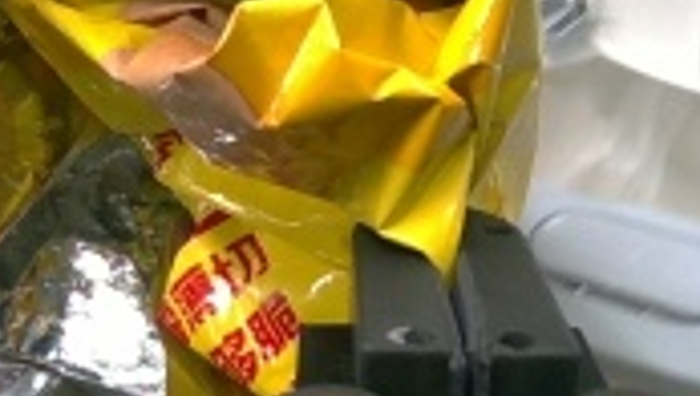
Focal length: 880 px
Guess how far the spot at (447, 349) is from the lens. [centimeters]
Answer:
Seen from the camera, the spot at (447, 349) lies at a depth of 7.8 centimeters.
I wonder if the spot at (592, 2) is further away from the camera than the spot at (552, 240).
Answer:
Yes
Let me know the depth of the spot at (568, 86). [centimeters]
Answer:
From the lens, the spot at (568, 86) is about 31.3 centimeters away.
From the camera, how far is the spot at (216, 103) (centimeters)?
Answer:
Seen from the camera, the spot at (216, 103) lies at a depth of 9.4 centimeters.
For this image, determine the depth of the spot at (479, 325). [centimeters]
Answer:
Looking through the camera, the spot at (479, 325) is about 8.3 centimeters away.
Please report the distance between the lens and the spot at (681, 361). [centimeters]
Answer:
The distance between the lens and the spot at (681, 361) is 15.2 centimeters.
